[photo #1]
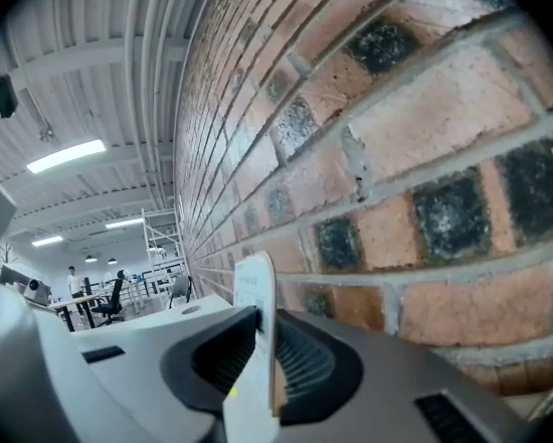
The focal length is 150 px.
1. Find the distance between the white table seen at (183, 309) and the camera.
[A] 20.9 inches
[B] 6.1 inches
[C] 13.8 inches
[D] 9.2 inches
[C]
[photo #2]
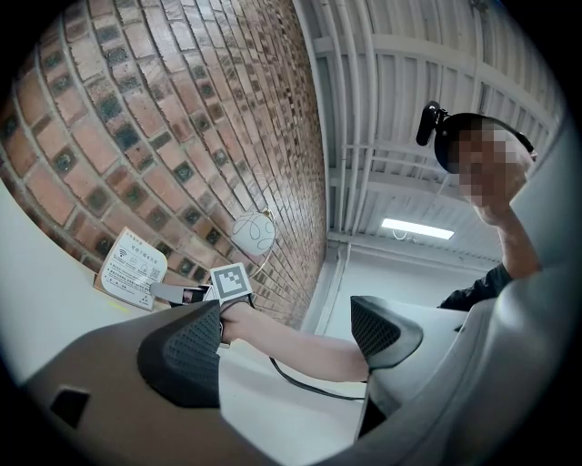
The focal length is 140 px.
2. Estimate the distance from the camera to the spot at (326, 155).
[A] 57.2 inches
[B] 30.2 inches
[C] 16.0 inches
[A]
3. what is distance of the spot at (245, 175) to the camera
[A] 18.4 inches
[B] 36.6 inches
[A]
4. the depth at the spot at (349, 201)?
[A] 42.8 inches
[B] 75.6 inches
[B]
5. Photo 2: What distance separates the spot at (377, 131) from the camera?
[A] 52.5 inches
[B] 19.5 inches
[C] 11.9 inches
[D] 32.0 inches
[A]
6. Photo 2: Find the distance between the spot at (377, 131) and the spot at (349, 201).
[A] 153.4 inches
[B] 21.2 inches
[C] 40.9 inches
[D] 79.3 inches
[C]
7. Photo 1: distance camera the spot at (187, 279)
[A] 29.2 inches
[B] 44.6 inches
[B]
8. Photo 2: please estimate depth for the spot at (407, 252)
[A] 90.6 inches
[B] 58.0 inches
[A]
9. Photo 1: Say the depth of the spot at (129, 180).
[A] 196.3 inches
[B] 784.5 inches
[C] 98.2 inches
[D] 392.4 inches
[C]
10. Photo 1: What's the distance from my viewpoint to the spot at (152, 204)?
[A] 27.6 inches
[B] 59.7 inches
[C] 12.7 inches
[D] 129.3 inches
[D]
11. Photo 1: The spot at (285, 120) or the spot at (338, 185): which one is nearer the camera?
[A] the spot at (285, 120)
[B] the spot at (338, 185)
[B]
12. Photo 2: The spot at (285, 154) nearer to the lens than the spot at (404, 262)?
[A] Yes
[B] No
[A]
